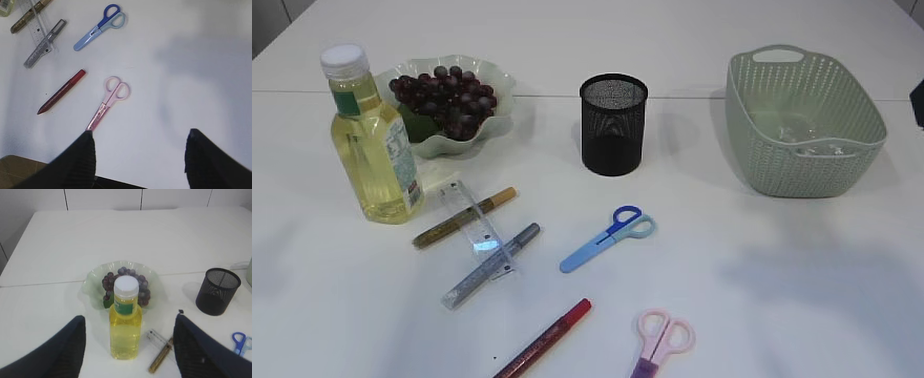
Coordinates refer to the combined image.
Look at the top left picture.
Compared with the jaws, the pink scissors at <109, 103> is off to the left.
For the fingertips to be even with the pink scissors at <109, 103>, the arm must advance 10.7 inches.
